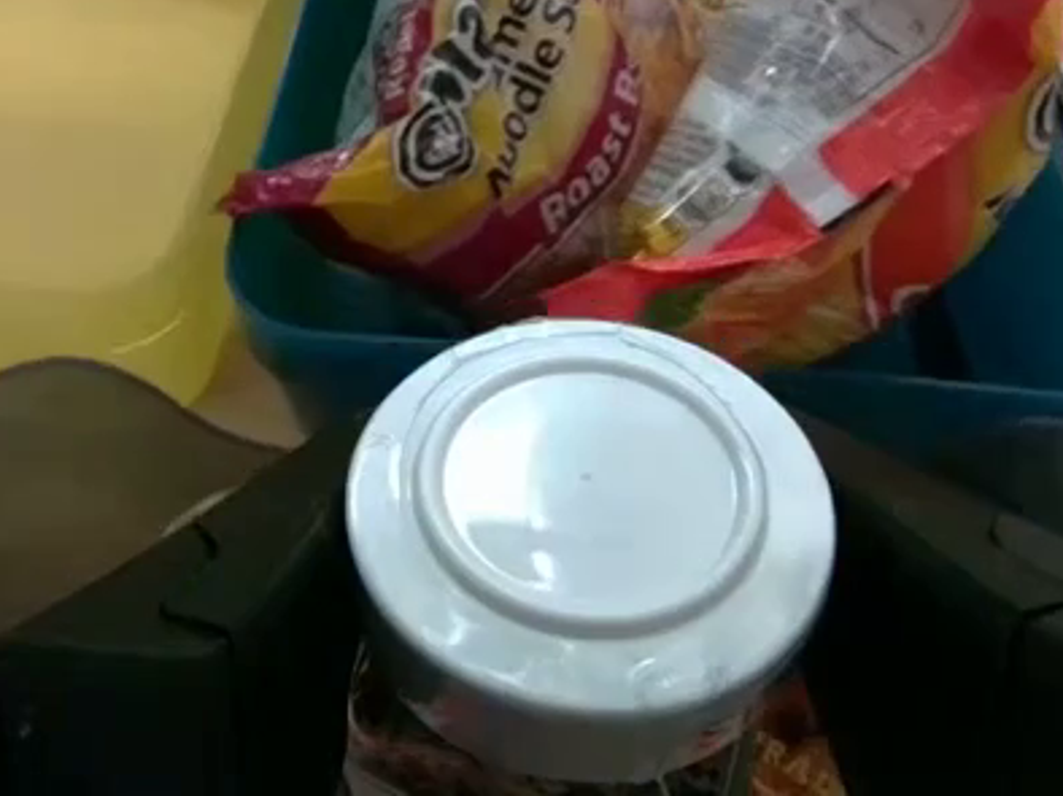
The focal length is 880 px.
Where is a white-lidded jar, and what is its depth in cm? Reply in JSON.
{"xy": [592, 508], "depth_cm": 7.6}
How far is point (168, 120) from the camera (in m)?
0.279
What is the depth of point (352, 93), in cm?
21.0
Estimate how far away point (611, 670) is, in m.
0.069
